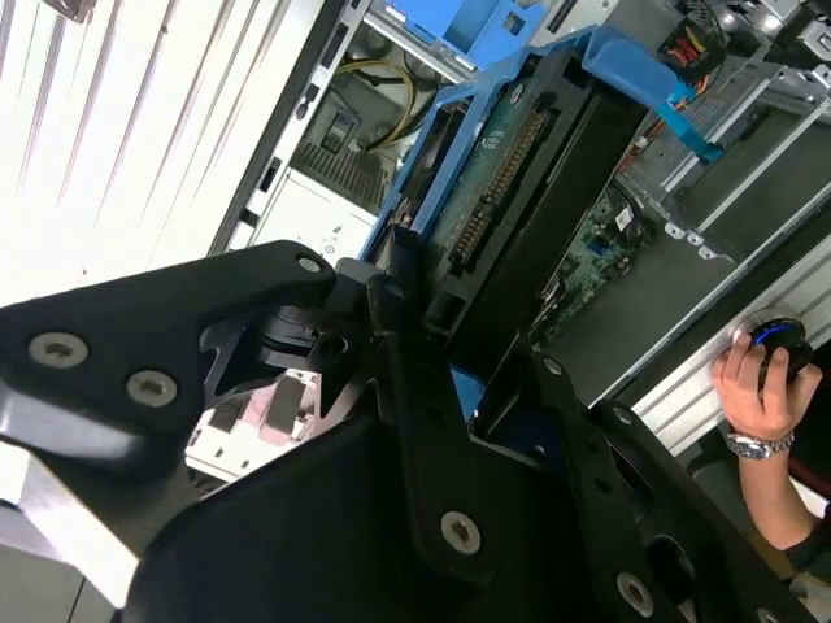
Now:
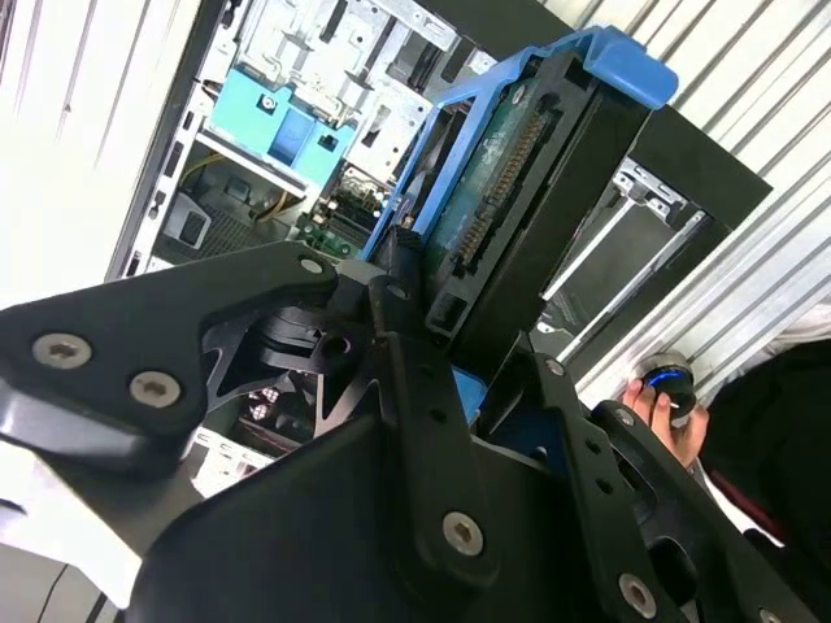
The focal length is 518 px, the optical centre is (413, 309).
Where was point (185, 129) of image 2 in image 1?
[352, 7]
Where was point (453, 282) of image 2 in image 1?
moved
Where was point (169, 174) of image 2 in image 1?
[326, 64]
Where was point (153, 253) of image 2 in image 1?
[292, 161]
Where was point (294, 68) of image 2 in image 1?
out of view
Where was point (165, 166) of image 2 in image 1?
[324, 54]
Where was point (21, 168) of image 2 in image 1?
[108, 96]
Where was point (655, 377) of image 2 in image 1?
[764, 331]
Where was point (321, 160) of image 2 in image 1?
[502, 45]
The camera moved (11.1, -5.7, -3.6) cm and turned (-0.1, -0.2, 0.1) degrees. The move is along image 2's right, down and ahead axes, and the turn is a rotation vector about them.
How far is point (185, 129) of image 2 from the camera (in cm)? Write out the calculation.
Match in image 1: (352, 7)
Lens distortion: small
With the camera's turn undone = (352, 7) rotated by (0.1, 0.2, -0.1) degrees = (353, 6)
Shift in x = 353 - 185 = 168 px
Pixels from centre = 353 - 413 = -60 px
Depth = (focal length × move right - pixels from centre × move ahead) / shift = (518 × 11.1 - (-60) × (-3.6)) / 168 = (5749.8 - 216) / 168 = 5533.8 / 168 = 32.9 cm
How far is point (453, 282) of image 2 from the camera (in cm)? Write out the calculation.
Match in image 1: it moved, so can't triangulate
Depth ≈ 11.9 cm
